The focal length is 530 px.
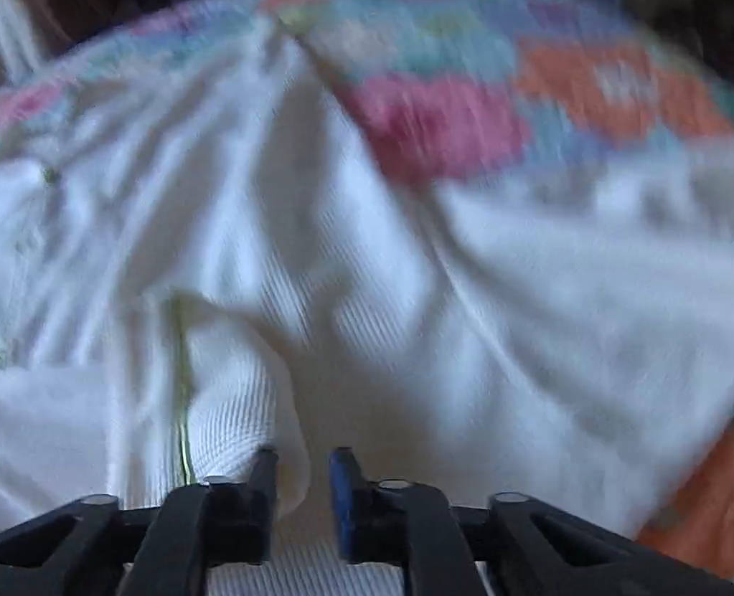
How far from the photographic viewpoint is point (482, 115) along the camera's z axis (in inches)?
13.27

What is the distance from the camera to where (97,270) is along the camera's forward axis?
0.291 meters

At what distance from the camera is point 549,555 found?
0.069 meters

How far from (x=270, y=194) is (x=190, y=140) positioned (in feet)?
0.440

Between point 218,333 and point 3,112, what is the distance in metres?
0.747

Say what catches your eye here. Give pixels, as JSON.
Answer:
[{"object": "cloth", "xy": [235, 419]}]

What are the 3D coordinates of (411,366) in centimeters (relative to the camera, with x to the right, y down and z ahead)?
(1.8, 2.7, 21.1)

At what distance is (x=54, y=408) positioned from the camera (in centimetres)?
22.6

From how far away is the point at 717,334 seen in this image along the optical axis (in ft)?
0.619

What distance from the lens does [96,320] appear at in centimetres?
25.8

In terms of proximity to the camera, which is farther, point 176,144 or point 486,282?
point 176,144

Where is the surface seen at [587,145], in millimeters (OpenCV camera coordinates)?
(135, -93, 297)

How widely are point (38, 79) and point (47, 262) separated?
63.1 cm

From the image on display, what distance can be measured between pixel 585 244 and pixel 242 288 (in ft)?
0.523

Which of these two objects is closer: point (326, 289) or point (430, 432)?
point (430, 432)

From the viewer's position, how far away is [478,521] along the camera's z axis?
0.087m

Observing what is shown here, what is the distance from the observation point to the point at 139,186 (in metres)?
0.350
